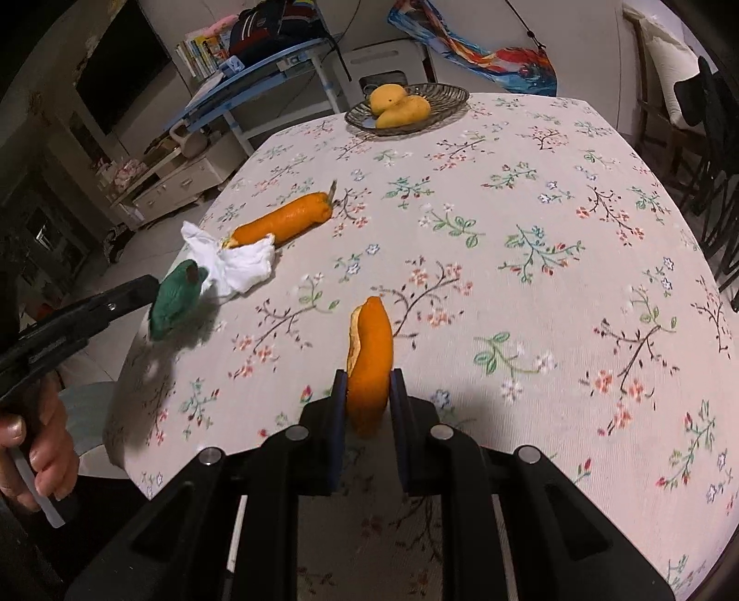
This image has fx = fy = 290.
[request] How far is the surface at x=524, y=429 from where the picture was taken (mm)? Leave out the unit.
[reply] 96
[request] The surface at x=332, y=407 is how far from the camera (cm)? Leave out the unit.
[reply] 9.0
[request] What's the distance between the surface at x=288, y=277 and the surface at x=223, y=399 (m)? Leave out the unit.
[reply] 0.091
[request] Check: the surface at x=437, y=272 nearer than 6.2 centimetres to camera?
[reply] nope
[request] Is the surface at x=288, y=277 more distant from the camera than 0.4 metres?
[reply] nope
